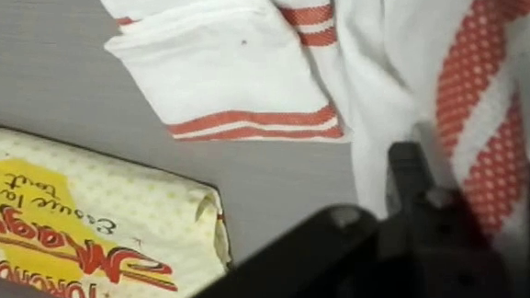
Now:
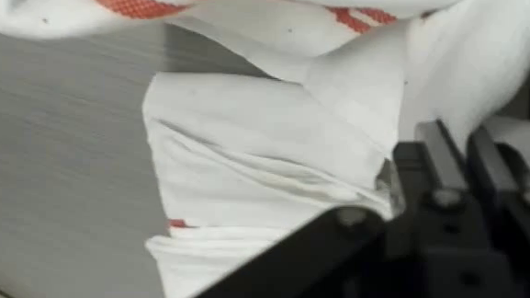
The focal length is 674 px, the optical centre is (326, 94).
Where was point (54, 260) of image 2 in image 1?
[48, 89]
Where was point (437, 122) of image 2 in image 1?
moved
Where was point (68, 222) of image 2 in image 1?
[44, 51]
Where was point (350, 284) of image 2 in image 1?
on the gripper
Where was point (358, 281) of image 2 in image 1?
on the gripper
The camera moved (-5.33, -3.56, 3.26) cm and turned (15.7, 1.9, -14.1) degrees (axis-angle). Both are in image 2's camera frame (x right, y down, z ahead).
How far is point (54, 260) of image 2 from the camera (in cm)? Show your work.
Match in image 1: (48, 89)
Lens distortion: small
Corrected for the turn = (48, 89) rotated by (-15.7, -1.9, 14.1) degrees = (2, 203)
Shift in y = 203 − 260 = -57 px
Pixels from centre = 203 − 94 = 109 px
Depth = (focal length × move down − pixels from centre × move ahead) ÷ shift = (674 × (-3.56) − 109 × 3.26) ÷ (-57) = (-2399.44 − 355.34) ÷ (-57) = -2754.78 ÷ (-57) = 48.3 cm
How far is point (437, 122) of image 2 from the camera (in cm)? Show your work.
Match in image 1: it moved, so can't triangulate
Depth by eye ≈ 16.9 cm
